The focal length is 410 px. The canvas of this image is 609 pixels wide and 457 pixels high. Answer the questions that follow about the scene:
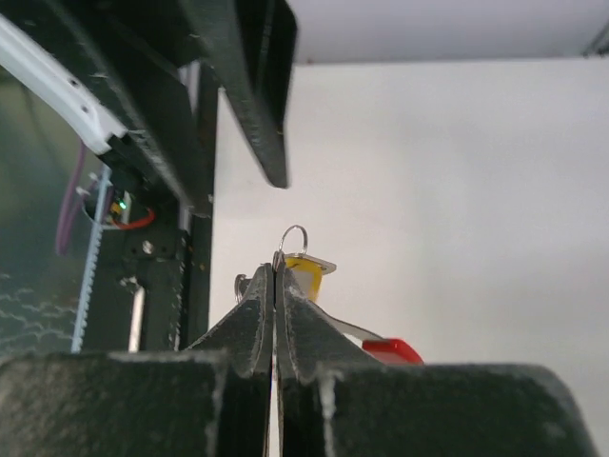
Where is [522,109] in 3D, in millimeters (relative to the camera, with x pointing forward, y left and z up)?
(679, -351, 193)

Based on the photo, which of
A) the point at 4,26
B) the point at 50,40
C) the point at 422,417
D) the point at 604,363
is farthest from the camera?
the point at 604,363

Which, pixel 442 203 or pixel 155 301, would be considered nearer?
pixel 155 301

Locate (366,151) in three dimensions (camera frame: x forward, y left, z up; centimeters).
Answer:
(62.8, -9.3, 11.6)

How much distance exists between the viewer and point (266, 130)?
0.157 meters

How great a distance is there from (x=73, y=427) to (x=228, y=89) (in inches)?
5.23

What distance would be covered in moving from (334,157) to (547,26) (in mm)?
475

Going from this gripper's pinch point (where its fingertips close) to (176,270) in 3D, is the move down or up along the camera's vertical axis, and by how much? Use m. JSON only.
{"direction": "down", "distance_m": 0.038}

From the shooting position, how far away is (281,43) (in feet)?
0.583

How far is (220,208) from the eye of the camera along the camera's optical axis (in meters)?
0.575

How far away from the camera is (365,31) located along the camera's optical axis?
726 mm

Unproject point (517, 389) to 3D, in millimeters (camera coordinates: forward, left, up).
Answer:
(33, -16, -13)

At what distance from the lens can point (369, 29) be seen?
721mm

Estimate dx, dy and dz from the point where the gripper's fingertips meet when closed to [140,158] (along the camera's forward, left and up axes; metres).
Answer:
(0.300, 0.173, 0.095)

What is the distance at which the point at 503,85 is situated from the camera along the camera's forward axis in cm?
70.0

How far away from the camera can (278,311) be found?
101 mm

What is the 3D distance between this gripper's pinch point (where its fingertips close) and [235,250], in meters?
0.407

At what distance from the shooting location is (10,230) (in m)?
0.539

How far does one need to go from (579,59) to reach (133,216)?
78.2 cm

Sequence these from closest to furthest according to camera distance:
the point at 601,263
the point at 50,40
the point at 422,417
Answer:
the point at 422,417
the point at 50,40
the point at 601,263

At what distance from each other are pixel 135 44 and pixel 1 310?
483 millimetres

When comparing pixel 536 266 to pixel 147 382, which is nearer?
pixel 147 382

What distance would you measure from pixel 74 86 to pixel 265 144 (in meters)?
0.352

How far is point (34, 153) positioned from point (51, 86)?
258mm

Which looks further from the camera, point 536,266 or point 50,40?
point 536,266

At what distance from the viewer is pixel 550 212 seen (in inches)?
23.42

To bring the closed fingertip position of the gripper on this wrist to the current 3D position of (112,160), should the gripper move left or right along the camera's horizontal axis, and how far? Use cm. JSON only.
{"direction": "left", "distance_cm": 20.4}
